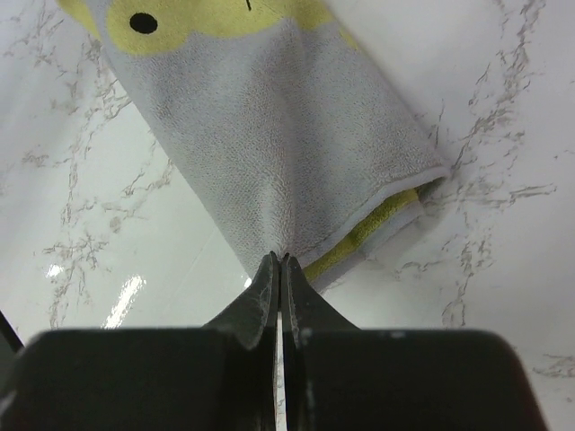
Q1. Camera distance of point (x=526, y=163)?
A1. It's about 6.6 in away.

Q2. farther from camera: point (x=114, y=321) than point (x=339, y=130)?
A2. Yes

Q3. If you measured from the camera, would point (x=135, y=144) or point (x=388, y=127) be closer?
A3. It's point (x=388, y=127).

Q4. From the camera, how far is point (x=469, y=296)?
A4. I'd estimate 7.0 in.

